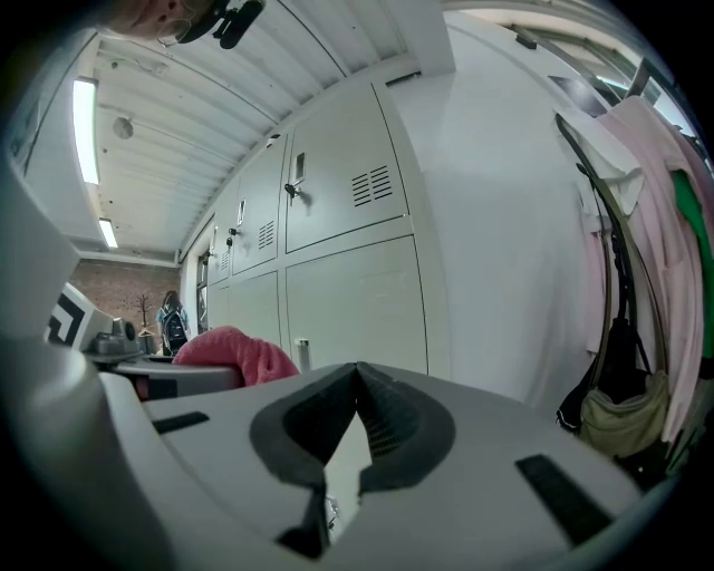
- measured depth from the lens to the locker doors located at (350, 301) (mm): 265
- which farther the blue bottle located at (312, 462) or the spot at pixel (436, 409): blue bottle not visible
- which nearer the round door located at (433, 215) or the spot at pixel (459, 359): not found
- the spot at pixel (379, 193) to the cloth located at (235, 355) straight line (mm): 282
